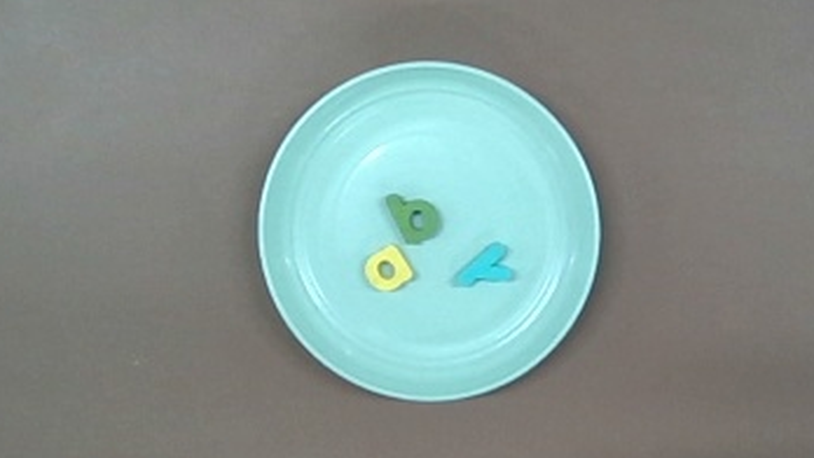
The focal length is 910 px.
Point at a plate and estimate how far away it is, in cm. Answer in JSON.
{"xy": [431, 216], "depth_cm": 54.4}
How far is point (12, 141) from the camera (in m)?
0.542
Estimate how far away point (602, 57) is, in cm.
54.1
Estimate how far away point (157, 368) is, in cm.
56.3
